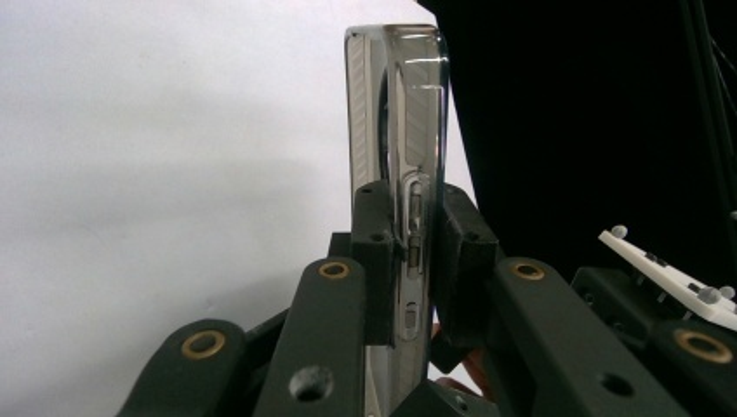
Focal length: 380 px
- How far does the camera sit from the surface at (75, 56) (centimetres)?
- 15.2 centimetres
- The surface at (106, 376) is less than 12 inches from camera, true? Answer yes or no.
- yes
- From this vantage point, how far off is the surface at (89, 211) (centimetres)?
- 14.7 centimetres
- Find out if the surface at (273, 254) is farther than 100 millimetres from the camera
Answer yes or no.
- yes
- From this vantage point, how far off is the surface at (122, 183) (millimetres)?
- 158 millimetres
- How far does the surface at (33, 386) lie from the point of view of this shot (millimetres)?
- 126 millimetres
